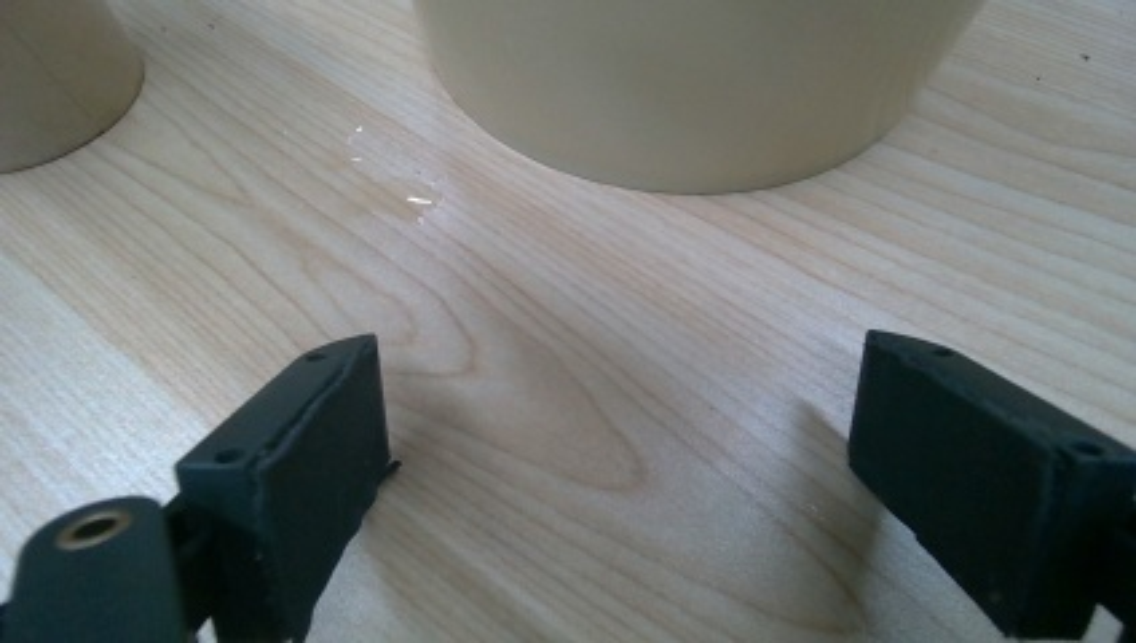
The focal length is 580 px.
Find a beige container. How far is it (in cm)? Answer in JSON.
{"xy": [660, 95], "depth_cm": 10.5}
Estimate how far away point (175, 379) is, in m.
0.11
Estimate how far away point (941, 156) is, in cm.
13.2
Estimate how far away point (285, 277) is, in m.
0.12
